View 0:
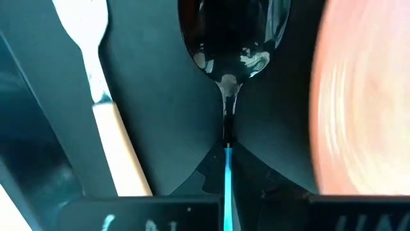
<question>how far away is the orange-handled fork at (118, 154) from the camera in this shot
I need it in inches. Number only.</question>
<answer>4.1</answer>
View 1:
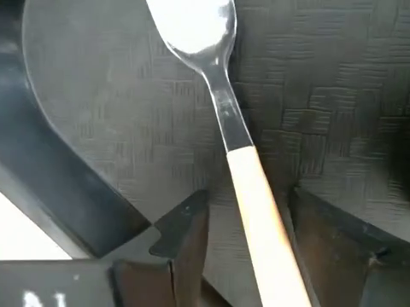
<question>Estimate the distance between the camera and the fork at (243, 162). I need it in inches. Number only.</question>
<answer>3.7</answer>
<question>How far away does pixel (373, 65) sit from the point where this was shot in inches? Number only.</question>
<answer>3.3</answer>
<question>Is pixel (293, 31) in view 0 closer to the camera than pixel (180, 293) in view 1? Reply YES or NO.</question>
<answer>NO</answer>
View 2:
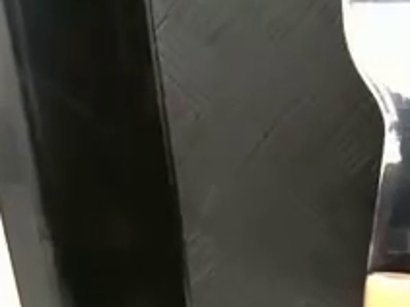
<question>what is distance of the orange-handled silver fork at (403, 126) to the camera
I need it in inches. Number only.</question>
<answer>3.8</answer>
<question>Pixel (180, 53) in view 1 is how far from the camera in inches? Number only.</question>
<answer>3.7</answer>
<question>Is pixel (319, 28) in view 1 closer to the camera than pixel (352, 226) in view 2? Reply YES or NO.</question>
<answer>YES</answer>
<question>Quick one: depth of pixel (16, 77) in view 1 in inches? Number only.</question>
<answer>4.4</answer>
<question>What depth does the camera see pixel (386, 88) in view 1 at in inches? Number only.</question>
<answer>3.4</answer>
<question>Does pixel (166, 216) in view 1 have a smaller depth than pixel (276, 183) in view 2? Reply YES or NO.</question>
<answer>YES</answer>
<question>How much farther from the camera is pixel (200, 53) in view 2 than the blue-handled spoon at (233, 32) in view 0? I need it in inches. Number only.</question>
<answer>1.1</answer>
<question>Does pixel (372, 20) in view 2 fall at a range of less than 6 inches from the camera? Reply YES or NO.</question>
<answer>YES</answer>
